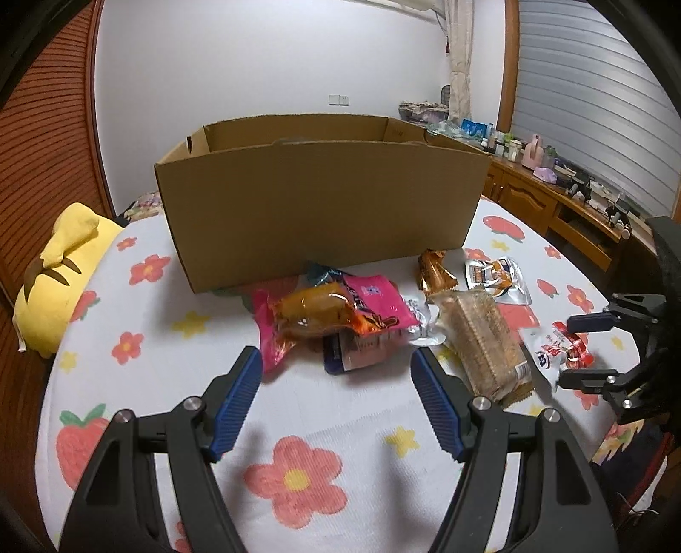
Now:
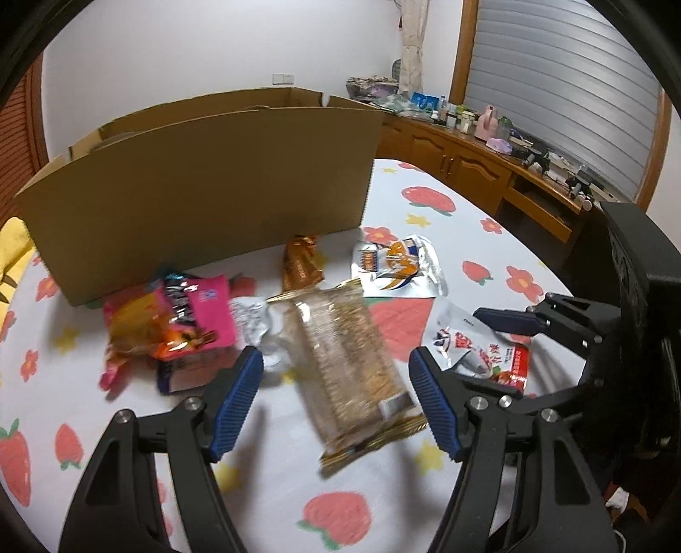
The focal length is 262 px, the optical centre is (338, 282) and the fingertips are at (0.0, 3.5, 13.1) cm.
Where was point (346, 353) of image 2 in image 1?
[492, 333]
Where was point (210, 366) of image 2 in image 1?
[381, 347]
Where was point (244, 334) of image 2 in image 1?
[413, 321]
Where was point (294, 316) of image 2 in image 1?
[449, 308]
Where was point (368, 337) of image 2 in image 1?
[501, 323]
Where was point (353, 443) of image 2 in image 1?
[498, 398]
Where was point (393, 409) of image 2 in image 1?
[521, 372]
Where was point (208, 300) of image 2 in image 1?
[373, 294]
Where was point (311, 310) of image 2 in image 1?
[466, 303]
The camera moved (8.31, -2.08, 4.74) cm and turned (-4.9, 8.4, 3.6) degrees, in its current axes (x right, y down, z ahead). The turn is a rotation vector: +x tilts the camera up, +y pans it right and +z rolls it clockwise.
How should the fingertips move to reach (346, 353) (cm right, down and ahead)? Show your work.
Same point in image 1: (492, 333)
Lens distortion: too large to triangulate
Estimated depth ≈ 13.1 cm
Right of the camera = (x − centre x) × depth ÷ focal length = (346 − 338) × 13.1 ÷ 262 = 0.4 cm
Down from the camera = (y − centre y) × depth ÷ focal length = (353 − 282) × 13.1 ÷ 262 = 3.6 cm
Offset = (right, down, depth) − fingertips = (0.4, 3.6, 13.1) − (0.0, 3.5, 13.1) = (0.4, 0.1, 0.0) cm
Between the fingers? yes
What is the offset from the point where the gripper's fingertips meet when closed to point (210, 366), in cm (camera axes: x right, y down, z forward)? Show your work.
Same point in image 1: (381, 347)
Lens distortion: too large to triangulate
Estimated depth ≈ 13.4 cm
Right of the camera ≈ -7.5 cm
Down from the camera ≈ 4.9 cm
Offset = (right, down, depth) − fingertips = (-7.5, 4.9, 13.4) − (0.0, 3.5, 13.1) = (-7.5, 1.4, 0.3) cm
Between the fingers? no
